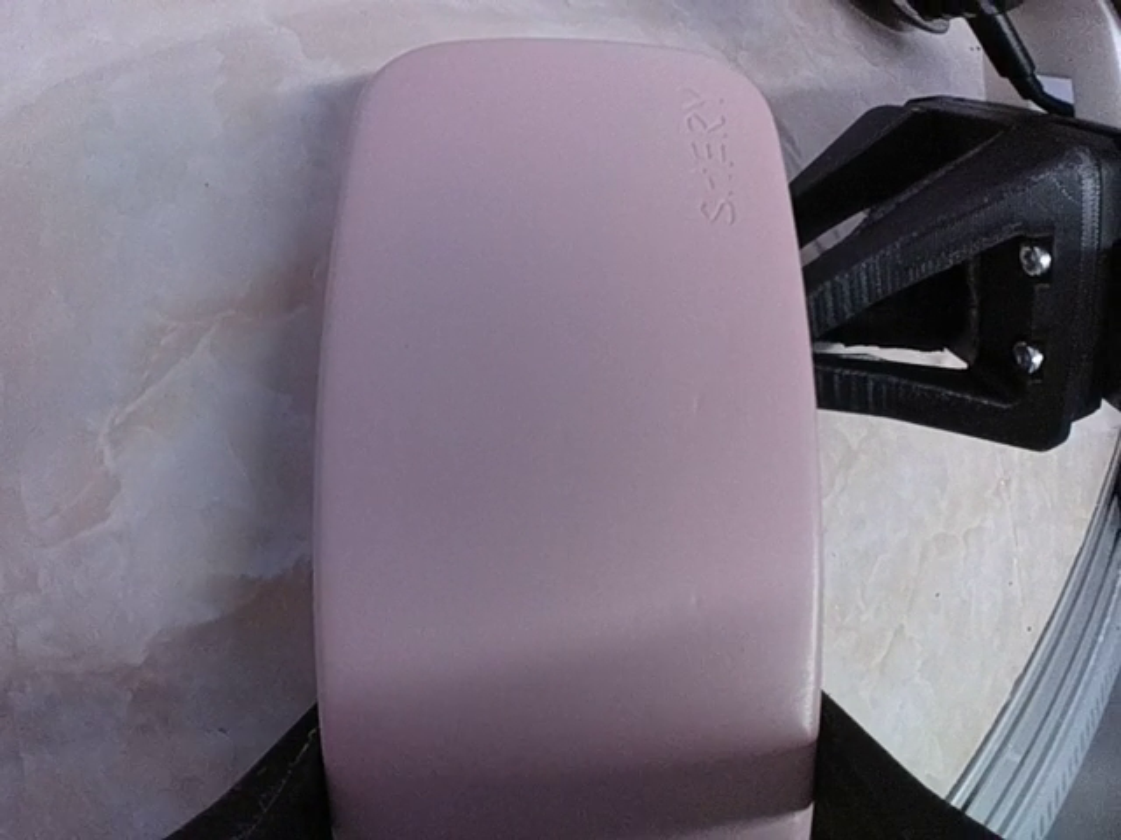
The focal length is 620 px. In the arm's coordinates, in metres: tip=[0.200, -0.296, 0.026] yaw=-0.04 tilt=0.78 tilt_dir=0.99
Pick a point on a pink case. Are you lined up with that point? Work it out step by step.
Pink case: at (570, 578)
Spot straight below the gripper: (569, 727)
Error right in the image ≈ -0.011 m
Error up in the image ≈ 0.027 m
Image right, in the arm's axes = (cos(yaw), sin(yaw)) = (cos(-0.04), sin(-0.04)) = (0.999, -0.040)
Image up, in the arm's axes = (-sin(yaw), cos(yaw)) = (0.040, 0.999)
Move = error right * image right + error up * image up = -0.011 * (0.999, -0.040) + 0.027 * (0.040, 0.999) = (-0.010, 0.027) m
Goal = tip + move = (0.200, -0.296) + (-0.010, 0.027) = (0.190, -0.269) m
Length of the move = sqrt((-0.010)^2 + 0.027^2) = 0.029 m
Lined up (within 0.02 m)? 0.029 >= 0.02, so no
